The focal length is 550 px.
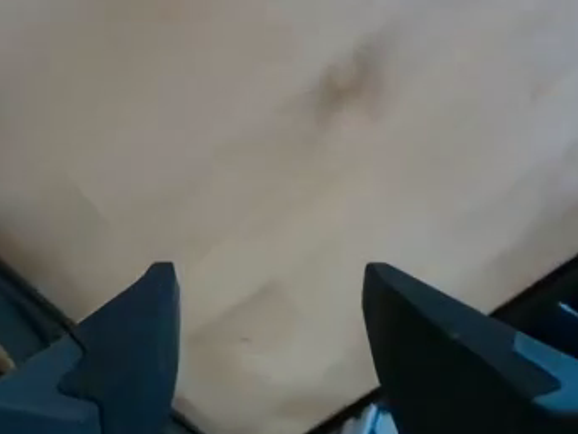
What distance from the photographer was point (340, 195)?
1.112 feet

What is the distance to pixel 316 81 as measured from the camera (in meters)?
0.29

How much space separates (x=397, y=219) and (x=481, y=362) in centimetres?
29.8

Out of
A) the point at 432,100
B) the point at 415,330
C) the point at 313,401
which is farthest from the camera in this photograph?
the point at 313,401

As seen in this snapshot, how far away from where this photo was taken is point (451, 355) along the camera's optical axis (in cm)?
7.5

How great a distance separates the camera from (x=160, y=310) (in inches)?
3.23

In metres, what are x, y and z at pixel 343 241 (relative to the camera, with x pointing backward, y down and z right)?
(-0.358, 0.015, 0.033)

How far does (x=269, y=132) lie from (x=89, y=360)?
0.24 meters

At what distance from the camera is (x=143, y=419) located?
76mm

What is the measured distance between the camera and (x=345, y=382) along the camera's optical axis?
1.415 feet

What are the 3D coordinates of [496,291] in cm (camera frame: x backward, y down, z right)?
(-43.5, 5.6, 15.4)

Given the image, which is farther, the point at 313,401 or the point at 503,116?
the point at 313,401

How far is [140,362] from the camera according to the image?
0.07 m

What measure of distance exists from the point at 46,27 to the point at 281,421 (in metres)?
0.33

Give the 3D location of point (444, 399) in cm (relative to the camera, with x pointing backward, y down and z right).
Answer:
(-7.6, 2.4, 2.0)

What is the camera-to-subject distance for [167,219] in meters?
0.30

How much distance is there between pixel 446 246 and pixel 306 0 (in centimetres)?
20.2

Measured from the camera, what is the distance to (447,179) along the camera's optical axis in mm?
361

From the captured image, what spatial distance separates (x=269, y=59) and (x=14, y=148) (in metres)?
0.14

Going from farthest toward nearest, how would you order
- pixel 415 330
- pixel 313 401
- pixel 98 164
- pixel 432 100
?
1. pixel 313 401
2. pixel 432 100
3. pixel 98 164
4. pixel 415 330

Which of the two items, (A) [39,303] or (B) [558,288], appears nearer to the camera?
(A) [39,303]

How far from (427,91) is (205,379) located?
0.24m

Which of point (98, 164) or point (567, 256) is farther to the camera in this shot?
point (567, 256)
